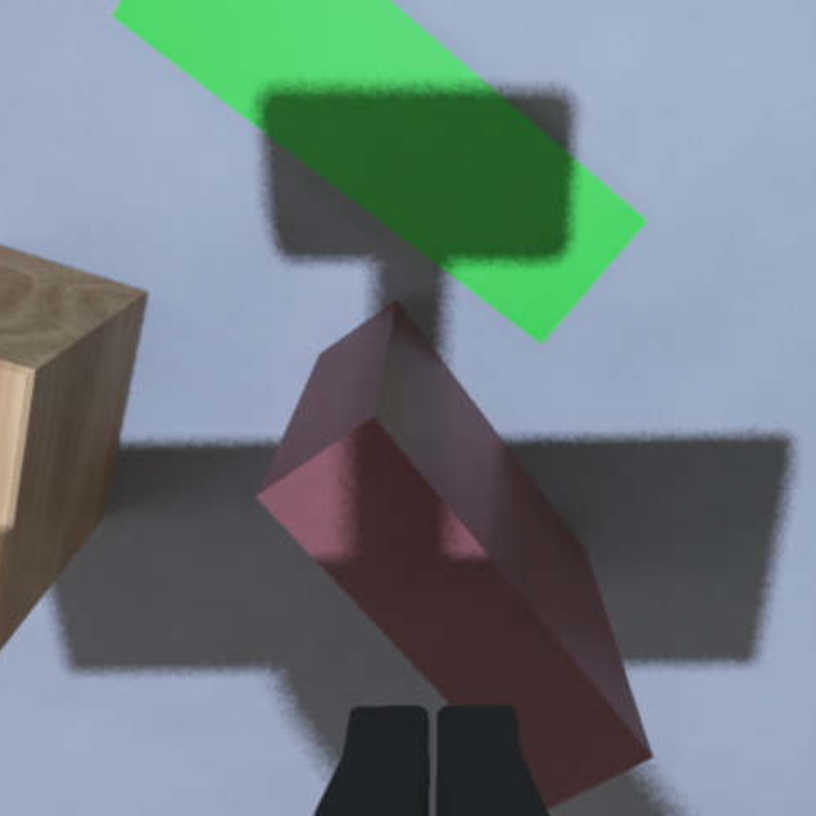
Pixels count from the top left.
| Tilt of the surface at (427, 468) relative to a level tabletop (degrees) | 89 |
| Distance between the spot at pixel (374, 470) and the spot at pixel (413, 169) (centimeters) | 7 |
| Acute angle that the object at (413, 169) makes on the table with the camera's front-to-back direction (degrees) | 58 |
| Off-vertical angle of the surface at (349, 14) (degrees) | 90 |
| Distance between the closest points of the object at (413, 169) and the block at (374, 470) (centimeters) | 1 |
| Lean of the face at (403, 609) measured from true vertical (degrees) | 90 |
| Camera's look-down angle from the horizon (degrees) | 67 |
